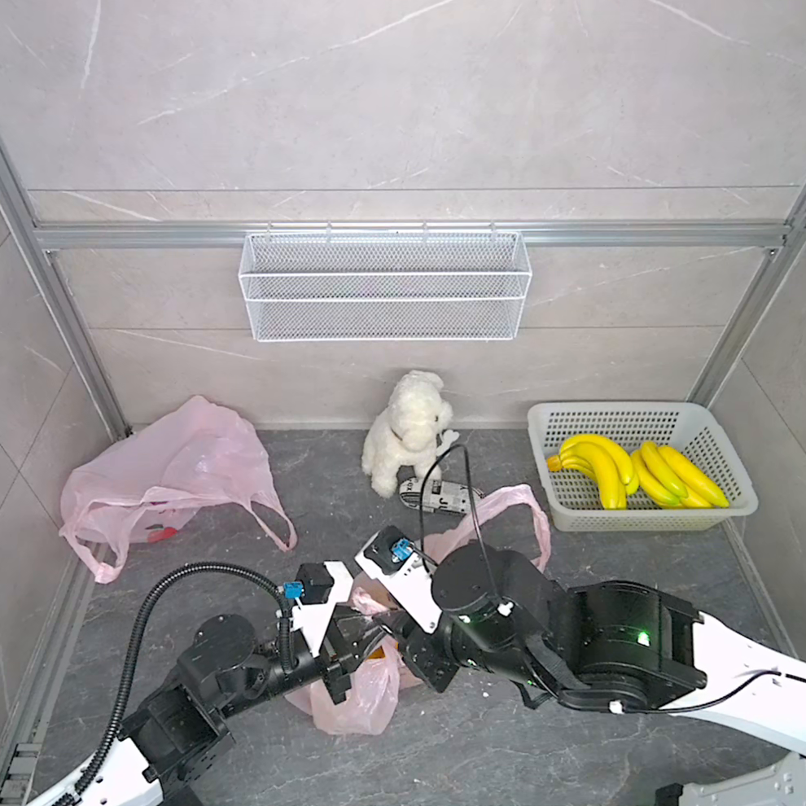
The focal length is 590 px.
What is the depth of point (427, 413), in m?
0.99
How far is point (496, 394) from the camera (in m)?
1.22
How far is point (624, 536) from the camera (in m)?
1.07
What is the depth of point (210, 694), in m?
0.54
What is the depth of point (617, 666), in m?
0.39
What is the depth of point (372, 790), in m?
0.80
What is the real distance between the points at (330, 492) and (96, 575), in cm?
45.1
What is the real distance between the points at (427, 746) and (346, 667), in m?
0.33
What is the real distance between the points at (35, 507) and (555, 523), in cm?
89.7
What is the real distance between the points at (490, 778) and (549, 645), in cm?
50.2
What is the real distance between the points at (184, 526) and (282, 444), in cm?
26.1
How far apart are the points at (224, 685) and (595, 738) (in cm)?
57.6
